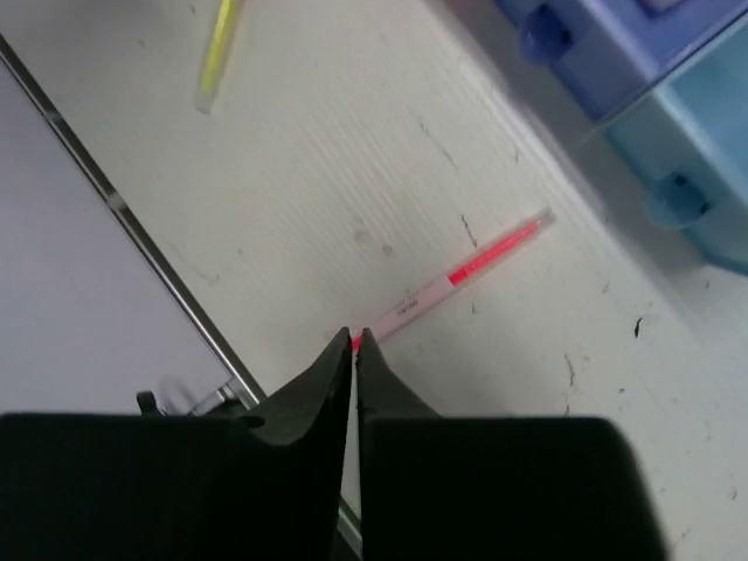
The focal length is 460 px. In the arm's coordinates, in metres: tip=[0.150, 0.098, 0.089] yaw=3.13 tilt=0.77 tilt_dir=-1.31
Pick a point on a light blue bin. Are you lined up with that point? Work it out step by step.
Light blue bin: at (681, 139)
Where the gripper would land if it went straight down: (403, 297)
Error right in the picture ~ 0.092 m
Error up in the picture ~ 0.062 m
Picture right, in the arm's axes = (cos(yaw), sin(yaw)) = (cos(3.13), sin(3.13)) = (-1.000, 0.012)
Picture up, in the arm's axes = (-sin(yaw), cos(yaw)) = (-0.012, -1.000)
Move = error right * picture right + error up * picture up = 0.092 * (-1.000, 0.012) + 0.062 * (-0.012, -1.000) = (-0.093, -0.061) m
Target = tip + move = (0.150, 0.098) + (-0.093, -0.061) = (0.057, 0.037) m
Length of the move = sqrt((-0.093)**2 + (-0.061)**2) = 0.111 m
Lined up (within 0.02 m)? 0.111 >= 0.02, so no
